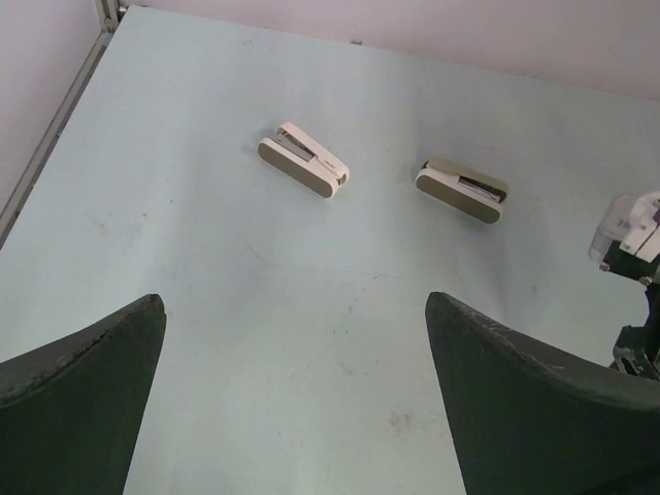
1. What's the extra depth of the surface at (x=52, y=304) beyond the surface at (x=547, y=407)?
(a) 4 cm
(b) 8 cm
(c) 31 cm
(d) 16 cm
(c)
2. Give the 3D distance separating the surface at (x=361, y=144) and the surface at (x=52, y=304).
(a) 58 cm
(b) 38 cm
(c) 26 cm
(b)
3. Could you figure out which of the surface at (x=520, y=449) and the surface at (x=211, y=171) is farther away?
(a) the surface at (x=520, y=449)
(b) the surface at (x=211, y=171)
(b)
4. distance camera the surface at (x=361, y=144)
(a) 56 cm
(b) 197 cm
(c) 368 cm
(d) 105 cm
(a)
